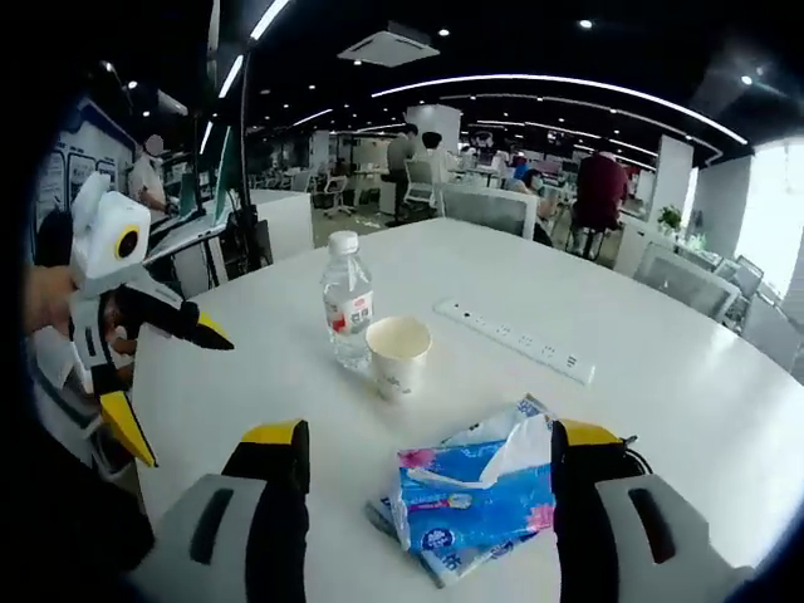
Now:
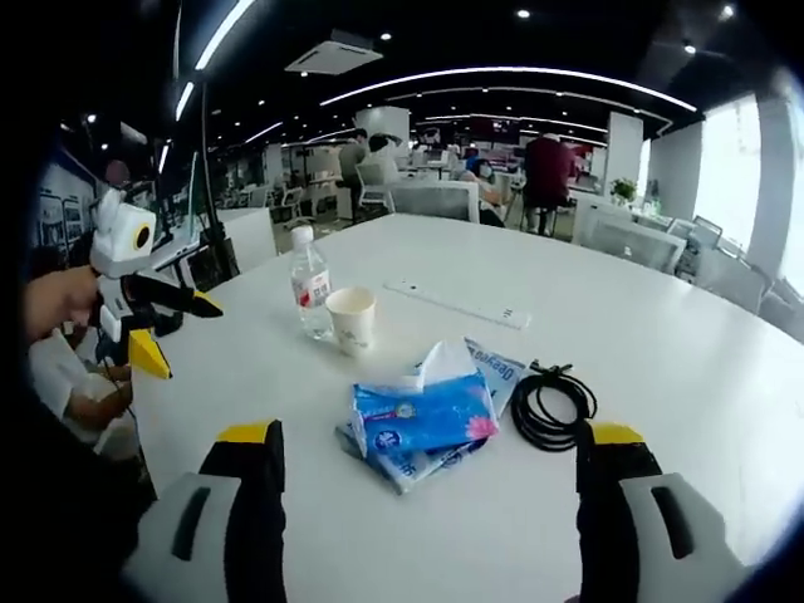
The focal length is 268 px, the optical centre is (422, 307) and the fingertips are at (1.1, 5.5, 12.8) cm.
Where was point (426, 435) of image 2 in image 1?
[483, 532]
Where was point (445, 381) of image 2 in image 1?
[516, 472]
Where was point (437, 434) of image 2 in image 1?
[495, 530]
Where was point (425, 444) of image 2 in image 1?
[480, 541]
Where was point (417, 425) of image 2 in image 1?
[473, 519]
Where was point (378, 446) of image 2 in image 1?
[425, 547]
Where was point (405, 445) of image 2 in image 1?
[457, 544]
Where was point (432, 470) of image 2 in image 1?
[480, 563]
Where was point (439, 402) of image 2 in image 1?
[500, 492]
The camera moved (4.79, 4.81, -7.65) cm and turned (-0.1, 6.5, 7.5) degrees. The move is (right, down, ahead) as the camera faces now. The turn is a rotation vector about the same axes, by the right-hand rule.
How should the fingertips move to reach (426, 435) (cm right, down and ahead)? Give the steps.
In image 1: (483, 532)
Lens distortion: too large to triangulate
Depth ≈ 23.5 cm
Right of the camera ≈ 0.4 cm
Down from the camera ≈ 12.3 cm
Offset = (right, down, depth) - fingertips = (0.4, 12.3, 23.5) - (1.1, 5.5, 12.8) = (-0.7, 6.8, 10.7) cm
Between the fingers? no
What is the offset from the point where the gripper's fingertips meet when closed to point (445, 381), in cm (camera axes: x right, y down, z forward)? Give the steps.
In image 1: (516, 472)
Lens distortion: too large to triangulate
Depth ≈ 25.6 cm
Right of the camera ≈ 2.2 cm
Down from the camera ≈ 7.3 cm
Offset = (right, down, depth) - fingertips = (2.2, 7.3, 25.6) - (1.1, 5.5, 12.8) = (1.1, 1.8, 12.8) cm
Between the fingers? no
